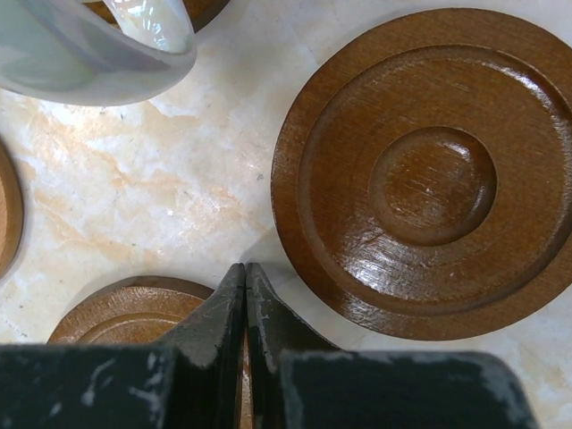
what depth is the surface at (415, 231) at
About 13.7 cm.

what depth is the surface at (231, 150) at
About 14.2 cm.

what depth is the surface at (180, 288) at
About 14.6 cm.

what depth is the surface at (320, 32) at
About 13.3 cm.

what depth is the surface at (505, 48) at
About 12.1 cm.

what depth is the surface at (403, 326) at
About 14.1 cm.

